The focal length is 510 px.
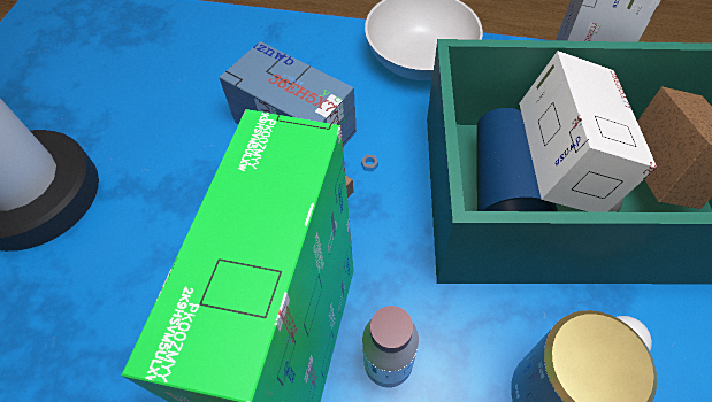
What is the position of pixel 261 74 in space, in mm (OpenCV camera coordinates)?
(-96, -130, 527)

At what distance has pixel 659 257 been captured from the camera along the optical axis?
424 millimetres

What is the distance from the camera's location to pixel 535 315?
1.518 feet

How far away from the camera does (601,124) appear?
0.409 metres

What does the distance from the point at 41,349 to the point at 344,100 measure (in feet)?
1.135

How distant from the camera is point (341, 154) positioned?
0.321 m

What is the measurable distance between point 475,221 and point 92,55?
533 millimetres

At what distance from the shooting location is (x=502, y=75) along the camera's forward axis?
506 millimetres

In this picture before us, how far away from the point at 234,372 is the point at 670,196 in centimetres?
41.0

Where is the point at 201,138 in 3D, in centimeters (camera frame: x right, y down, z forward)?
(-17.0, -7.0, 58.0)

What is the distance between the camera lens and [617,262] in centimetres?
43.3

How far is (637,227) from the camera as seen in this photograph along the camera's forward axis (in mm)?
379

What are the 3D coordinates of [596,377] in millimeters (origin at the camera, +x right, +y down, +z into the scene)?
(156, 115, 329)

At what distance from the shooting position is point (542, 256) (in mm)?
427

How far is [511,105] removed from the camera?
1.783ft
